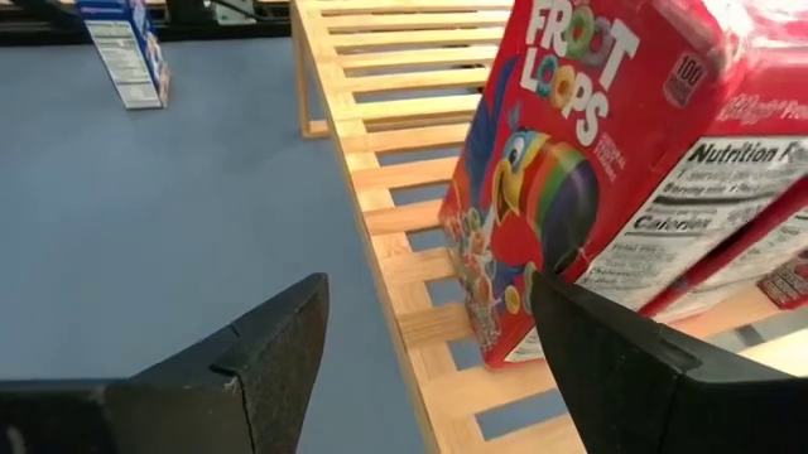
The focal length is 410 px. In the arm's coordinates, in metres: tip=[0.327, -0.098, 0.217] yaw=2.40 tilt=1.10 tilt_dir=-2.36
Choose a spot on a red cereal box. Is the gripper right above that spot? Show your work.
Red cereal box: at (635, 146)
Where the gripper would land: (414, 369)
Gap right in the image ≈ 0.030 m
Gap up in the image ≈ 0.004 m
Image right, in the arm's axes = (cos(yaw), sin(yaw)) = (cos(2.40), sin(2.40)) = (-0.737, 0.675)
Image up, in the arm's axes = (-sin(yaw), cos(yaw)) = (-0.675, -0.737)
Move = gap right × image right + gap up × image up = 0.030 × (-0.737, 0.675) + 0.004 × (-0.675, -0.737) = (-0.025, 0.017) m
New position = tip + move = (0.327, -0.098) + (-0.025, 0.017) = (0.302, -0.081) m
Length of the move = √((-0.025)² + 0.017²) = 0.030 m
Lined up (within 0.02 m)? 0.030 ≥ 0.02, so no
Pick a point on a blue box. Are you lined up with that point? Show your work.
Blue box: at (116, 19)
Where the gripper would land: (414, 369)
Gap right in the image ≈ -0.269 m
Gap up in the image ≈ 0.331 m
Image right, in the arm's axes = (cos(yaw), sin(yaw)) = (cos(2.40), sin(2.40)) = (-0.737, 0.675)
Image up, in the arm's axes = (-sin(yaw), cos(yaw)) = (-0.675, -0.737)
Move = gap right × image right + gap up × image up = -0.269 × (-0.737, 0.675) + 0.331 × (-0.675, -0.737) = (-0.025, -0.426) m
New position = tip + move = (0.327, -0.098) + (-0.025, -0.426) = (0.302, -0.524) m
Length of the move = √((-0.025)² + (-0.426)²) = 0.427 m
Lined up (within 0.02 m)? 0.427 ≥ 0.02, so no
